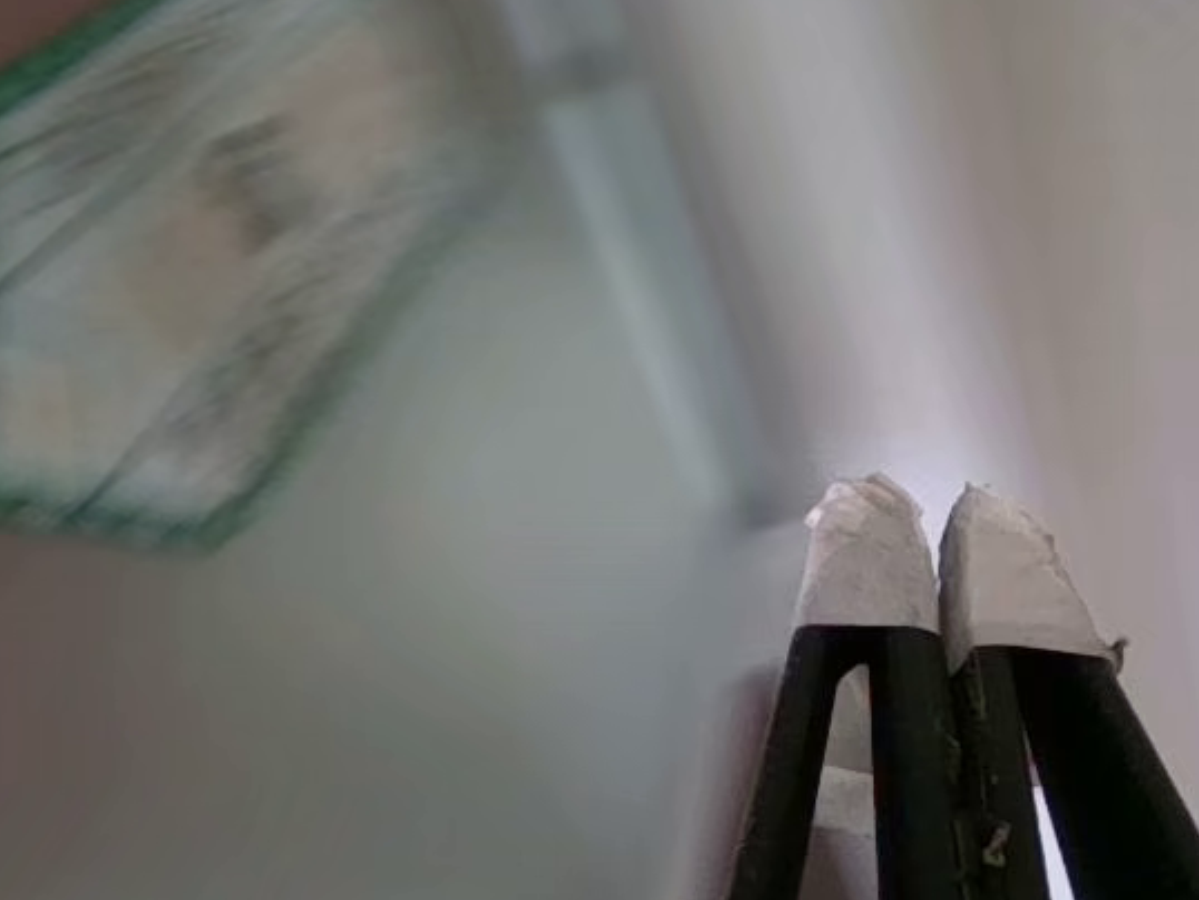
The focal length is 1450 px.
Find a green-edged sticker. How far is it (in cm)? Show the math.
Position in the image: (190, 208)
Opposite edges: (65, 32), (314, 423)
Span in pixels = √((314 - 65)² + (423 - 32)²) = 464 px
True span ≈ 14.4 cm
Depth = focal length × true span / span in pixels = 1450 × 14.4 / 464 = 45.0 cm
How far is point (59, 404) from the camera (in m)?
0.44
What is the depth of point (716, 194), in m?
0.65
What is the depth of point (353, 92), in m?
0.51
